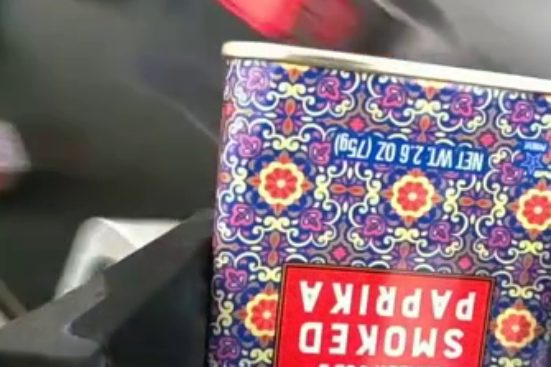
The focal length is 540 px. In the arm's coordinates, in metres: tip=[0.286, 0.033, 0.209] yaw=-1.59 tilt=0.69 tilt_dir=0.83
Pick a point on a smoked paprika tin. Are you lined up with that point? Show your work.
Smoked paprika tin: at (387, 260)
Spot straight below the gripper: (383, 231)
Error right in the picture ≈ 0.010 m
Error up in the picture ≈ -0.003 m
Picture right, in the arm's axes = (cos(yaw), sin(yaw)) = (cos(-1.59), sin(-1.59)) = (-0.019, -1.000)
Picture up, in the arm's axes = (-sin(yaw), cos(yaw)) = (1.000, -0.019)
Move = error right × picture right + error up × picture up = 0.010 × (-0.019, -1.000) + (-0.003) × (1.000, -0.019) = (-0.003, -0.010) m
Goal = tip + move = (0.286, 0.033) + (-0.003, -0.010) = (0.283, 0.023) m
Distance to move = √((-0.003)² + (-0.010)²) = 0.010 m
Lined up (within 0.02 m)? 0.010 < 0.02, so yes
